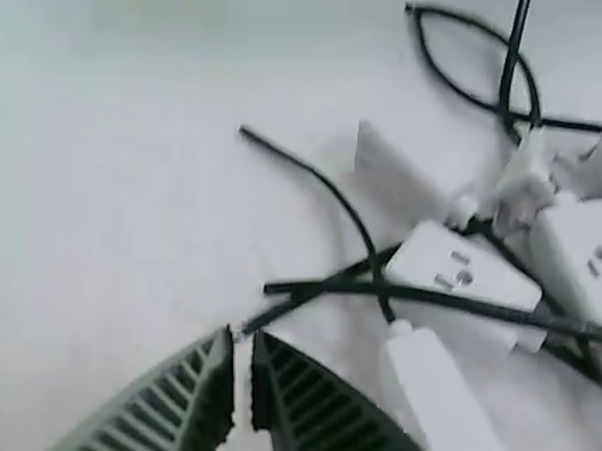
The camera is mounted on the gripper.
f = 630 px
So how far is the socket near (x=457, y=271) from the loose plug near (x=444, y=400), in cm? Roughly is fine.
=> That's roughly 4 centimetres.
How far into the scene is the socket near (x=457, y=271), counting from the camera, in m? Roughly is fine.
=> Maybe 0.21 metres.
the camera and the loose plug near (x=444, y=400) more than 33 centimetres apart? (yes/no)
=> no
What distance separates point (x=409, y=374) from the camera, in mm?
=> I'd estimate 188 millimetres.
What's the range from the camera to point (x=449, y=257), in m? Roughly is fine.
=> Approximately 0.21 metres.
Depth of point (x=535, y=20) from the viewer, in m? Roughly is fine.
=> Maybe 0.28 metres.
